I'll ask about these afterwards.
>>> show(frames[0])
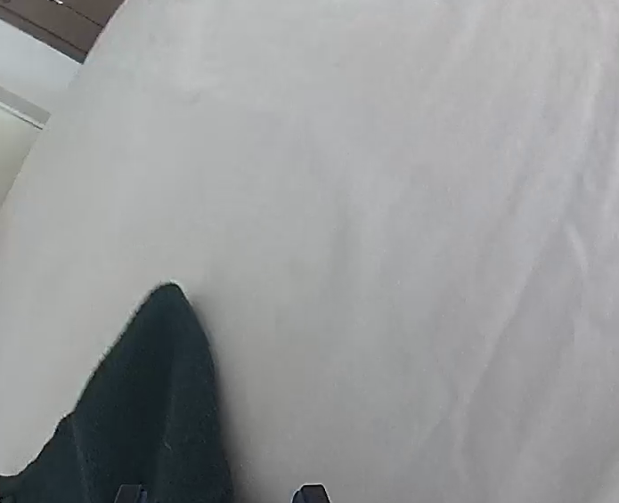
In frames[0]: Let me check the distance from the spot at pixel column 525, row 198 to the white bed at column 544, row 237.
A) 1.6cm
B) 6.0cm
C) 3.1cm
A) 1.6cm
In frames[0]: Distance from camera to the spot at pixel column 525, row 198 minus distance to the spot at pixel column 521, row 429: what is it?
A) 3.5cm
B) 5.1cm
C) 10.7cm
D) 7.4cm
A) 3.5cm
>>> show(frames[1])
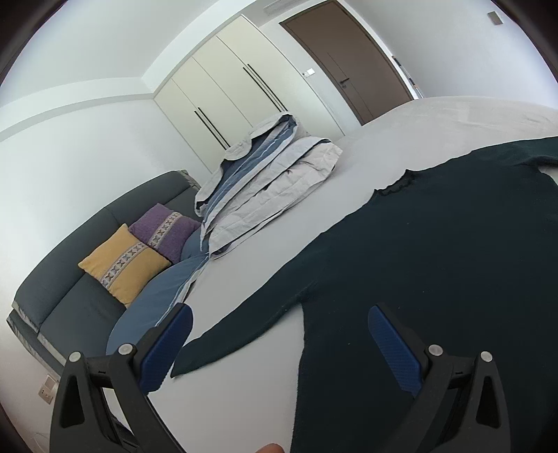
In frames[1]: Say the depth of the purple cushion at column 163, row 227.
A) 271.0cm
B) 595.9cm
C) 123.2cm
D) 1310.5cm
C) 123.2cm
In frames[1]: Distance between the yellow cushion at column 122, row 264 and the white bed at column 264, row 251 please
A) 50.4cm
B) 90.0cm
B) 90.0cm
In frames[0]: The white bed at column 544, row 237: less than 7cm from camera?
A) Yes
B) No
B) No
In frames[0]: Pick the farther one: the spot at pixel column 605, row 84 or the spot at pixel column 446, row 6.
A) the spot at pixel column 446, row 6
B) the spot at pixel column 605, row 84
A) the spot at pixel column 446, row 6
